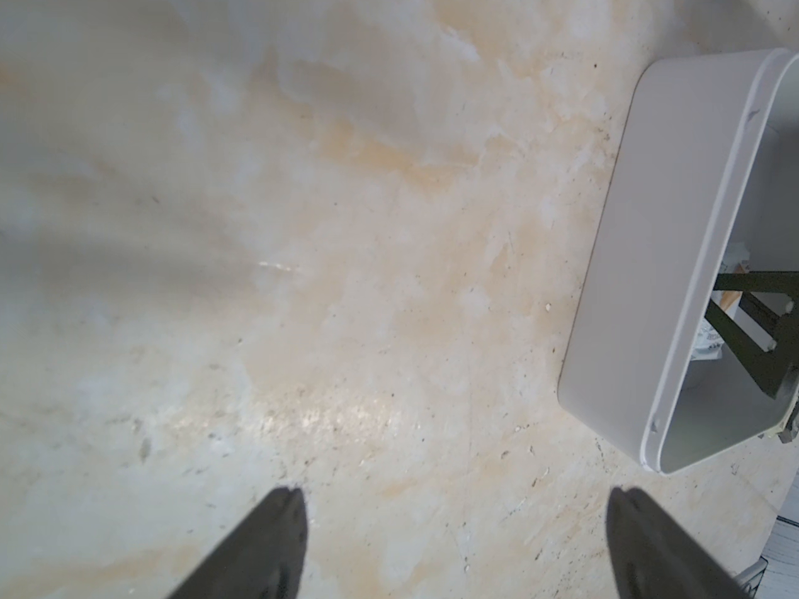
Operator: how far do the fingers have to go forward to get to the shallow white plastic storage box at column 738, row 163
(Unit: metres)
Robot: About 0.097 m.
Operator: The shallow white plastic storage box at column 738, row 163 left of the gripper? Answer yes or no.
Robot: No.
